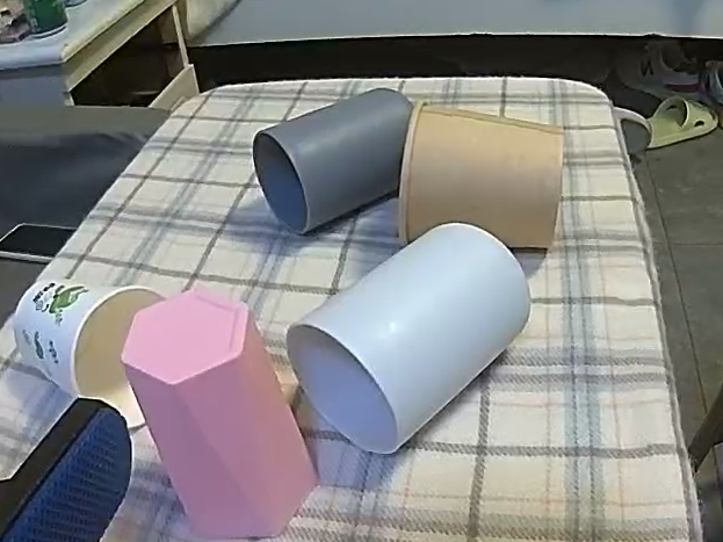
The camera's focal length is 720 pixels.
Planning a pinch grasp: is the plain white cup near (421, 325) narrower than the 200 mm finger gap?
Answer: Yes.
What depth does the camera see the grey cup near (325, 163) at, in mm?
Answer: Somewhere near 434 mm.
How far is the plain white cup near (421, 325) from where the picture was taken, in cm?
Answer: That's 29.8 cm.
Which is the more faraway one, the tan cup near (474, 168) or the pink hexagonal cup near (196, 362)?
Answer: the tan cup
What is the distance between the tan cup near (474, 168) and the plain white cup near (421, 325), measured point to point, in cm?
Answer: Around 12.0 cm.
